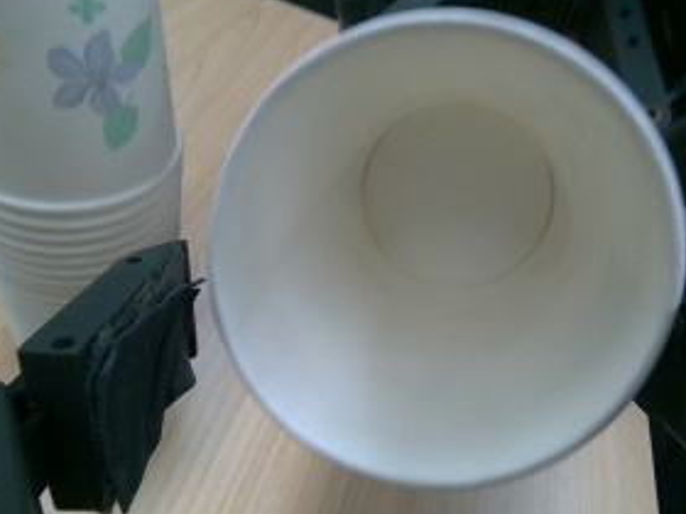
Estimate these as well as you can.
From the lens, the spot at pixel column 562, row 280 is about 119 mm away.
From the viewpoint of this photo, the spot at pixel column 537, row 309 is 122 mm away.
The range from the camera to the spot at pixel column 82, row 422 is 69 mm.
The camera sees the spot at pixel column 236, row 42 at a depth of 444 mm.
